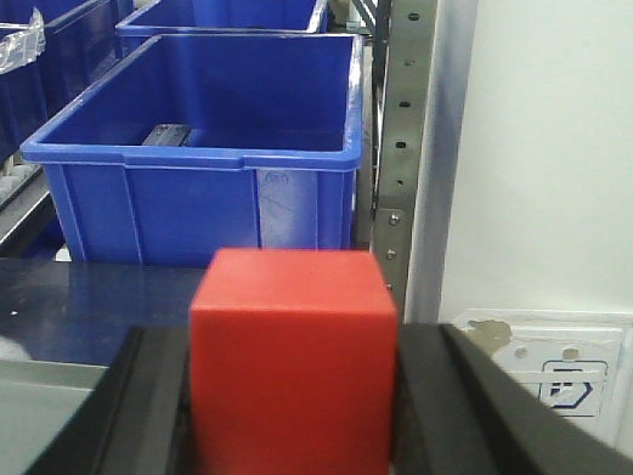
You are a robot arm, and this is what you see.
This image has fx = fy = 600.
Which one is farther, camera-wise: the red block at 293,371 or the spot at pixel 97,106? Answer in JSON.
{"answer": "spot at pixel 97,106"}
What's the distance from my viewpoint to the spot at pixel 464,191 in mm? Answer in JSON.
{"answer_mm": 825}
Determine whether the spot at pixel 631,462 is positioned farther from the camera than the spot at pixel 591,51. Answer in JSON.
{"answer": false}
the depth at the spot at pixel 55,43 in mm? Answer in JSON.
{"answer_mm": 1038}
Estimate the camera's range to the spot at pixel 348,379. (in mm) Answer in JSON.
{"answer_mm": 97}
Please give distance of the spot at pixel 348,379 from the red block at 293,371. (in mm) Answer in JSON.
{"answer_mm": 9}
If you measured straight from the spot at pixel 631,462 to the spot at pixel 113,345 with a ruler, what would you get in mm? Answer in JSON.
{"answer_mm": 505}
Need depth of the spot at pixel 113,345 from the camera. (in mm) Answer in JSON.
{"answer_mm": 530}
